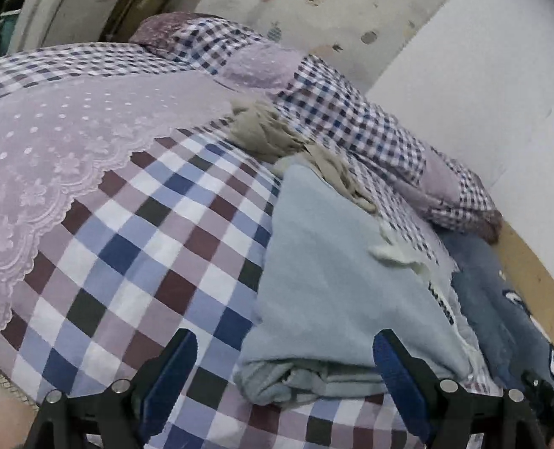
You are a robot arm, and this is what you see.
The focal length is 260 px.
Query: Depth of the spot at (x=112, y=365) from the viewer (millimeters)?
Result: 122 millimeters.
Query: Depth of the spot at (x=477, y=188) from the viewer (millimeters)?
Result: 1018 millimeters.
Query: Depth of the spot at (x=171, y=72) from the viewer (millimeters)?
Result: 595 millimeters.
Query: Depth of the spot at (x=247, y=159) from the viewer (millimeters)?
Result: 372 millimeters.
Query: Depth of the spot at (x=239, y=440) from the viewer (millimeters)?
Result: 135 millimeters.
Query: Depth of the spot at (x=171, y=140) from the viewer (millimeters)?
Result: 271 millimeters.
